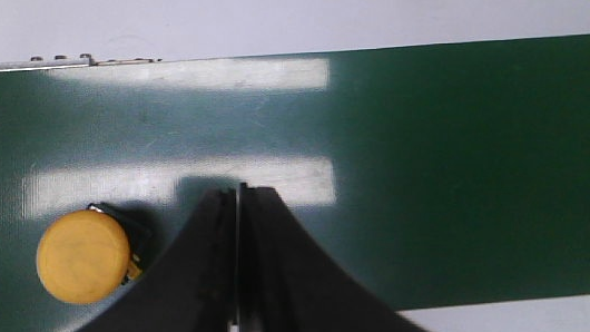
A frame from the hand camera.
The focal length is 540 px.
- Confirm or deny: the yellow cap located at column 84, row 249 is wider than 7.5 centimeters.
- nope
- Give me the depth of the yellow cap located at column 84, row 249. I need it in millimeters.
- around 243 millimeters
